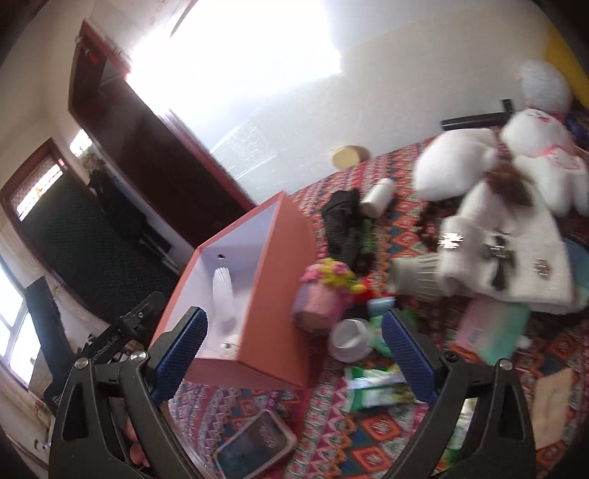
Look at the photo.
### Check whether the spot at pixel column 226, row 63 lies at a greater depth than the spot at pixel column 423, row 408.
yes

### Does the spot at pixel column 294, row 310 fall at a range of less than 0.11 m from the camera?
no

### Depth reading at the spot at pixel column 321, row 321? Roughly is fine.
The depth is 0.27 m.

